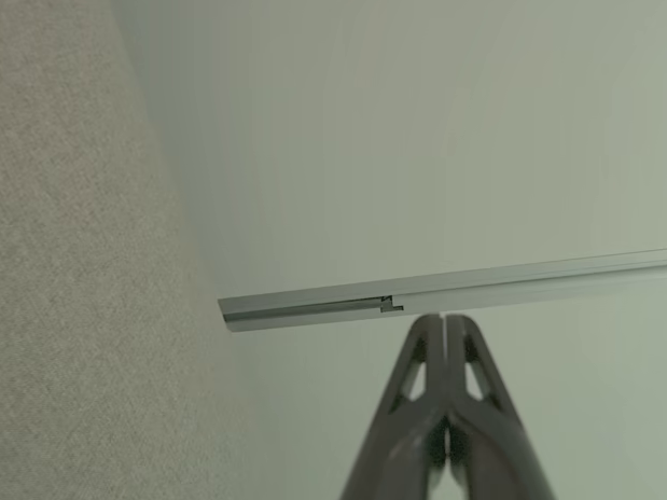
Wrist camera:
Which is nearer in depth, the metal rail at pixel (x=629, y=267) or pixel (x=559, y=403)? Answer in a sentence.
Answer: Comparing the metal rail at pixel (x=629, y=267) with pixel (x=559, y=403), the nearer to the camera is the metal rail at pixel (x=629, y=267).
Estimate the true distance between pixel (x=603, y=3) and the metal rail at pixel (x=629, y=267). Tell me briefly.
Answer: Straight-line distance, pixel (x=603, y=3) to the metal rail at pixel (x=629, y=267): 34.5cm.
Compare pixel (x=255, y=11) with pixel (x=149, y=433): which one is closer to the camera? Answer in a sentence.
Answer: Between pixel (x=149, y=433) and pixel (x=255, y=11), the nearer to the camera turns out to be pixel (x=149, y=433).
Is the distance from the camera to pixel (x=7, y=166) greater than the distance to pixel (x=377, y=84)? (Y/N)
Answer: N
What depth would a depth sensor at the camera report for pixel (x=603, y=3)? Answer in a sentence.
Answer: From the viewpoint of this photo, pixel (x=603, y=3) is 53.5cm away.
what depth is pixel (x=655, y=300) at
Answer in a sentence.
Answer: As far as I can tell, pixel (x=655, y=300) is 69.2cm from the camera.
